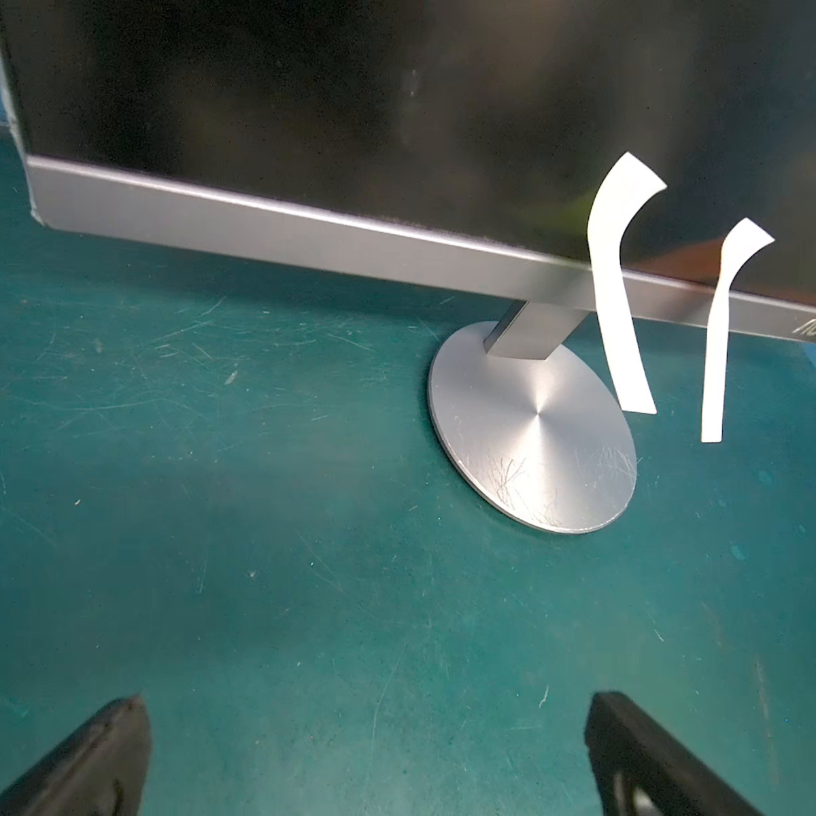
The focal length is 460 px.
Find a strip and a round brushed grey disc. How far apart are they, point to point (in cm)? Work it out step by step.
Strip: at (749, 239), depth: about 16.4 cm
Round brushed grey disc: at (531, 429), depth: about 36.7 cm
Offset in the image plane: about 6.3 cm
Depth offset = 36.7 - 16.4 = 20.3 cm
Distance = sqrt(offset in the image plane^2 + depth offset^2) = sqrt(6.3^2 + 20.3^2) = 21.3 cm
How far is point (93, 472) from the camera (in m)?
0.263
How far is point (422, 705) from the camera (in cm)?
26.0
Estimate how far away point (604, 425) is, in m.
0.396
